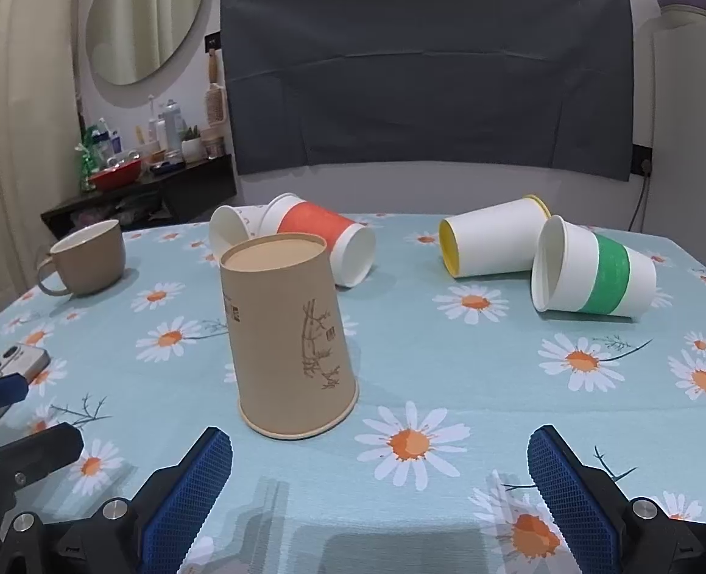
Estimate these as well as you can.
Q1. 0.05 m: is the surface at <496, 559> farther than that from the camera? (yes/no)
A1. yes

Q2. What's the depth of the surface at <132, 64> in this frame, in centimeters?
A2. 97.2 cm

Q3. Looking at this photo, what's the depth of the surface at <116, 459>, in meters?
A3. 0.163 m

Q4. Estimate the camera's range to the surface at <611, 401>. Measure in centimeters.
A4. 17.2 cm

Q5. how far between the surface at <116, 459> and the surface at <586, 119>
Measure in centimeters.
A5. 111.3 cm

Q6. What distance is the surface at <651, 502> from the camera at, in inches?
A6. 2.1 in

